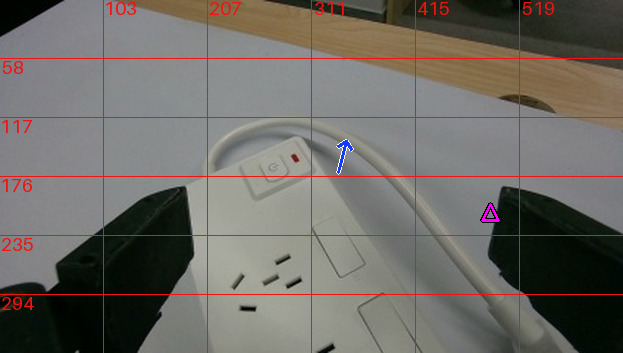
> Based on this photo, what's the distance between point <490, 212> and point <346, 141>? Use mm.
~92 mm.
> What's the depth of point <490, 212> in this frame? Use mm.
~183 mm.
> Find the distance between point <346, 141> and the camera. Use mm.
~185 mm.
